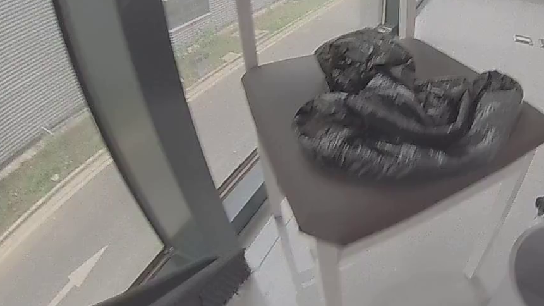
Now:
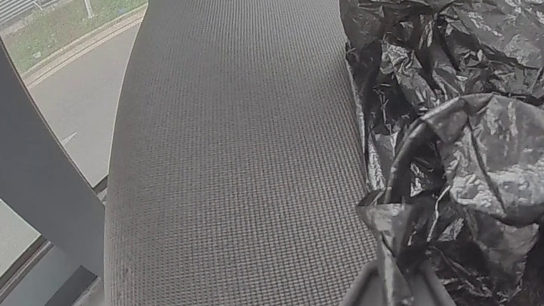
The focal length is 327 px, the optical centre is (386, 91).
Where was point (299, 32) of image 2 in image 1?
[316, 78]
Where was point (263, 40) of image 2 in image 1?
[301, 84]
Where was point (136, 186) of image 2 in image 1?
[270, 133]
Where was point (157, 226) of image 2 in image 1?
[283, 141]
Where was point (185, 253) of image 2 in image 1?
[295, 145]
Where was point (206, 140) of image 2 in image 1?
[292, 117]
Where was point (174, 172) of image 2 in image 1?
[283, 127]
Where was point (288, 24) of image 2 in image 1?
[310, 76]
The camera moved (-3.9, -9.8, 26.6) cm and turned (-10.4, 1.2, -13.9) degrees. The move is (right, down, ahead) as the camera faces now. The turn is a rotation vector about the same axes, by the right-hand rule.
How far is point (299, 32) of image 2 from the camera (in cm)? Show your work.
Same point in image 1: (316, 78)
Lens distortion: small
Without the rotation = (316, 78) rotated by (10.4, -1.2, 13.9) degrees = (319, 0)
Parallax in y = 0 - 32 = -32 px
Pixels from centre = 0 - 91 = -91 px
Depth = (focal length * move down - pixels from centre * move ahead) / parallax = (327 * (-9.8) - (-91) * 26.6) / (-32) = (-3204.6 - (-2420.6)) / (-32) = -784 / (-32) = 24.5 cm
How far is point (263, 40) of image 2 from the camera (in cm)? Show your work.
Same point in image 1: (301, 84)
Lens distortion: too large to triangulate
Estimated depth ~ 21.8 cm
